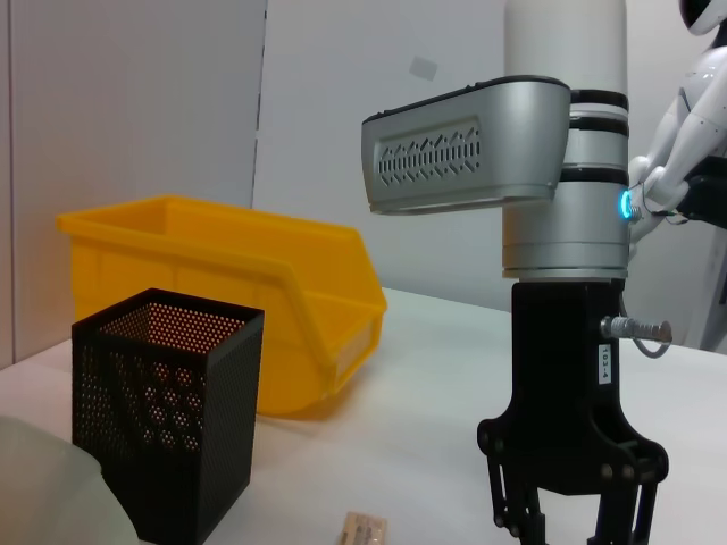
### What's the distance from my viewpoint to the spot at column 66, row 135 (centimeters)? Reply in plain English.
The camera is separated from the spot at column 66, row 135 by 54.5 centimeters.

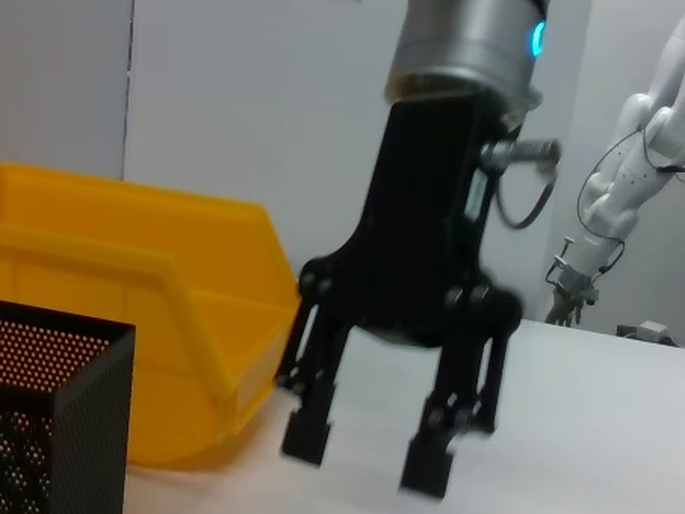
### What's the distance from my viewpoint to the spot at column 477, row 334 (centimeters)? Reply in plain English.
The camera is separated from the spot at column 477, row 334 by 37.1 centimeters.

